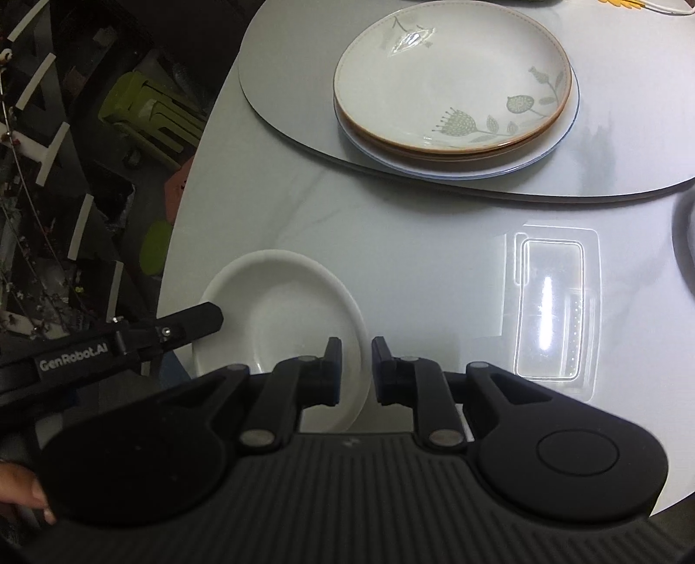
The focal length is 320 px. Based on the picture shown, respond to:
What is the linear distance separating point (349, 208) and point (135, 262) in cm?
174.7

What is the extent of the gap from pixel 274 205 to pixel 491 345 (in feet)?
0.784

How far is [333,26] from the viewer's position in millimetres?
350

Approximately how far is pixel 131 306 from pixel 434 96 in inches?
60.26

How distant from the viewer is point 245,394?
8.2cm

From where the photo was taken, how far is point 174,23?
1.035 metres

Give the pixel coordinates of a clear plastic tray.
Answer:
(552, 303)

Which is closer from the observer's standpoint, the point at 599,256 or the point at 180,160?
the point at 599,256

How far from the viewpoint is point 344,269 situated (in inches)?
10.58

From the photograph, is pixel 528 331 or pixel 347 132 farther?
pixel 347 132

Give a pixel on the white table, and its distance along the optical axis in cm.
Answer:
(391, 226), 26.3 cm

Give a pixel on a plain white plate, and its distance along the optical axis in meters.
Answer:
(278, 316), 0.184 meters

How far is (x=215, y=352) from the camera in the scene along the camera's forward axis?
0.178 m

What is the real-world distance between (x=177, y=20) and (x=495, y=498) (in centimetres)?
178.8

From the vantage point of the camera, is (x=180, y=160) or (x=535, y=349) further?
(x=180, y=160)

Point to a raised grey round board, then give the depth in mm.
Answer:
(282, 87), 343 mm

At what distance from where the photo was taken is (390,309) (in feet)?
0.804

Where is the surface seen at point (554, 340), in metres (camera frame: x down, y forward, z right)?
(0.052, 0.193, 0.143)

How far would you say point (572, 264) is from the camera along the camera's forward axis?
200 mm

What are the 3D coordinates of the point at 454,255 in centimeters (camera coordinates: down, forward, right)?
(-0.9, 23.7, 7.6)

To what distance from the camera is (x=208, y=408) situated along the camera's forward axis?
64mm
